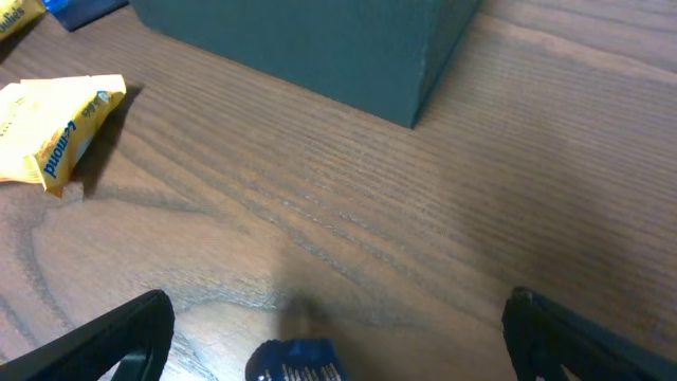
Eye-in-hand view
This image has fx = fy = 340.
**Question:** From the camera's view, which of right or left makes the statement 'the small blue packet at (299,359) lies to the ___ of the yellow packet at (55,110)' true?
**Answer:** right

**Question:** If the gripper's lateral error is its position minus the yellow packet at (55,110)'s, with rightward positive in the camera view, is that error positive or negative?
**Answer:** positive

**Question:** A time-of-flight sensor at the camera times light round trips. Which gives the longer round trip: the yellow packet at (55,110) or the small blue packet at (299,359)?
**Answer:** the yellow packet

**Question:** Cutting away the image from the bottom up, is the small blue packet at (299,359) gone before the yellow packet at (55,110)?
**Answer:** yes

**Question:** With scissors working up from the picture's bottom, which of the small blue packet at (299,359) or the yellow packet at (55,110) do they reach first?
**Answer:** the small blue packet

**Question:** With depth measured from the camera, does `depth(the small blue packet at (299,359)) < depth(the yellow packet at (55,110))` hold?
**Answer:** yes

